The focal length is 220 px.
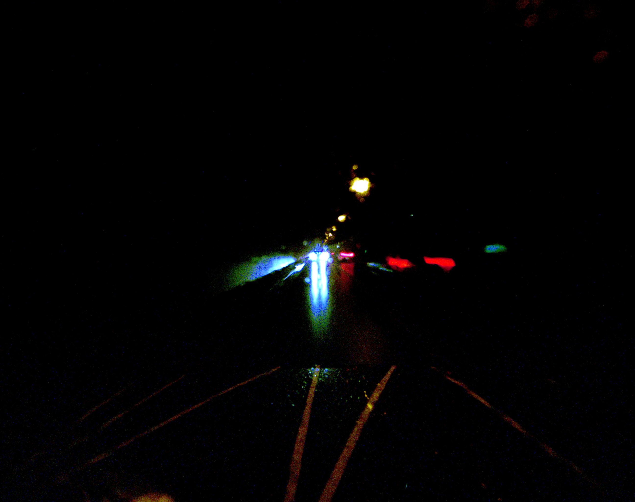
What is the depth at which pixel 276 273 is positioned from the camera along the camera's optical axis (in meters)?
15.8

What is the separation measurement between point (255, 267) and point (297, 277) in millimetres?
3623

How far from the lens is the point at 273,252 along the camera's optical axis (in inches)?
646

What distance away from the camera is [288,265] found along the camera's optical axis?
22.9 metres

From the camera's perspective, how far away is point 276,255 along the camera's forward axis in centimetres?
1766

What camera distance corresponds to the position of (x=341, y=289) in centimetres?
964

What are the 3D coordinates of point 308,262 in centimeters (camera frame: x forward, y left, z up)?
(3324, 149, -130)

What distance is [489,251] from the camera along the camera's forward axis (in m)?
9.15

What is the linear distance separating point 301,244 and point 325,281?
30188 mm

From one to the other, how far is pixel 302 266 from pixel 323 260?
13.1 meters

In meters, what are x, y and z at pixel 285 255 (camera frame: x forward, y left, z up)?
(21.98, 3.27, -0.14)

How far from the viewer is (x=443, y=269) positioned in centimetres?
621

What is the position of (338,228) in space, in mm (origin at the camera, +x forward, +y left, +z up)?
(36335, -3152, 4027)

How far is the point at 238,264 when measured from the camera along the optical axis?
928cm

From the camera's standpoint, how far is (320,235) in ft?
171
